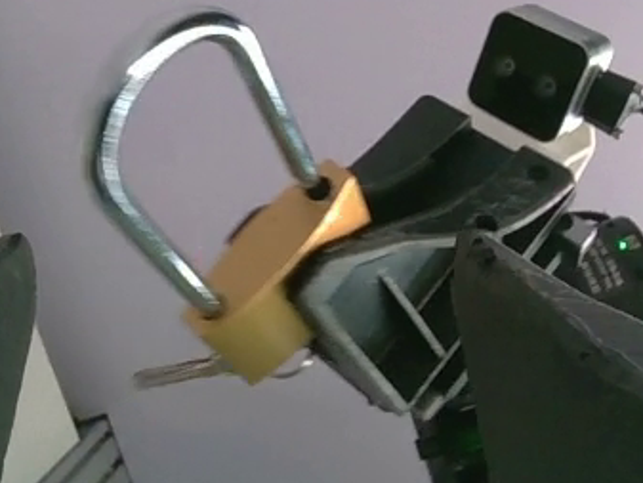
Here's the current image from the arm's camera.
Tell me the distance from the viewpoint to pixel (273, 172). Measure in cm. Round it. Just the number. Answer: 81
Please report the distance between the lens and pixel (86, 430). Measure in cm. Round it. Just the number. Answer: 82
Estimate the distance between the camera and pixel (331, 180). Measure in cm. Round it. Just the number. Answer: 21
